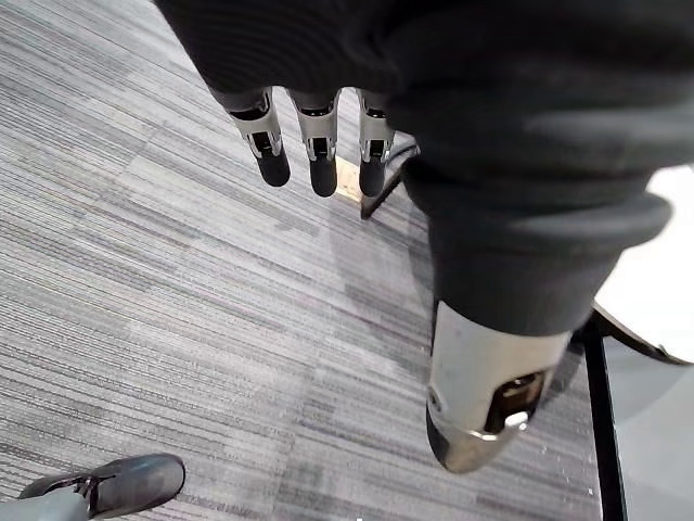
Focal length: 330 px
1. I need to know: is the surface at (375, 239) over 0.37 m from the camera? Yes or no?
Yes
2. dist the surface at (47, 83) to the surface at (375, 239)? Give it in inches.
29.7 in
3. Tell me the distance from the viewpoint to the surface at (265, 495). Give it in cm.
51.9 cm
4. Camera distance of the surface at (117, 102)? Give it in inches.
27.2 in
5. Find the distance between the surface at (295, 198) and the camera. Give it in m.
0.776 m
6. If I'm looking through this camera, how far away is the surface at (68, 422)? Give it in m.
0.463 m
